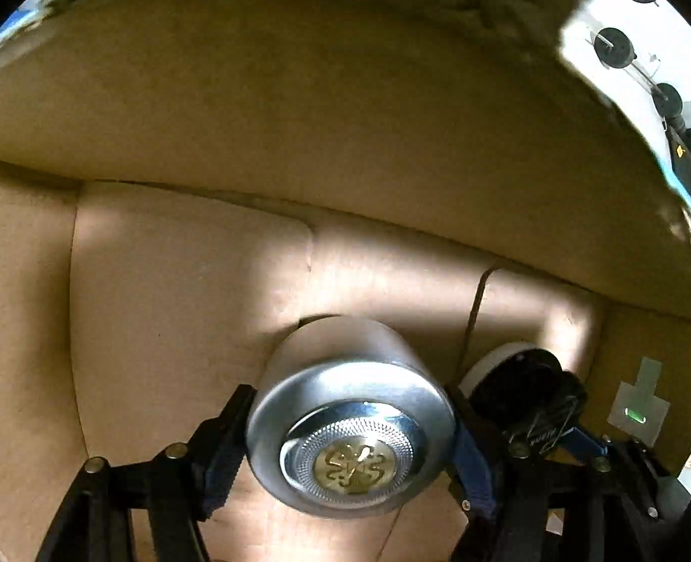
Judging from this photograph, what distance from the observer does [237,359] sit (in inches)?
5.47

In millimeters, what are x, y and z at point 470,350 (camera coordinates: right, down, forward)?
(68, 37, 154)

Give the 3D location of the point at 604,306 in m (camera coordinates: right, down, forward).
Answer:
(0.193, 0.014, 0.169)

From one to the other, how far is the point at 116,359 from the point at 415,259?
16.4 centimetres

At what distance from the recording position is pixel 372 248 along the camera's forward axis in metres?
0.141

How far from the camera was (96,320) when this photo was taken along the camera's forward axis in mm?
120

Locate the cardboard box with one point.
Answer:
(254,116)

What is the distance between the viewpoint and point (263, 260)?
13.5 cm

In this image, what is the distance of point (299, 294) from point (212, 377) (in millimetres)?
62

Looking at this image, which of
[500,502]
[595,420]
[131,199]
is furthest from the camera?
[595,420]

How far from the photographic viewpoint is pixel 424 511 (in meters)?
0.174

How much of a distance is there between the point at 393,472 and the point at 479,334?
0.096 m

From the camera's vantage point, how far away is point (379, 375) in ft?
0.266

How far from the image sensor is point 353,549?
6.73 inches

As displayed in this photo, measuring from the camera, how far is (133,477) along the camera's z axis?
0.058 meters

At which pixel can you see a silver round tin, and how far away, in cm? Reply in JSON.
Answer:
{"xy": [352, 427], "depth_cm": 7.8}

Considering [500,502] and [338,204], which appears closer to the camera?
[500,502]

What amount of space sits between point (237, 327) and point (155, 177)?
83mm
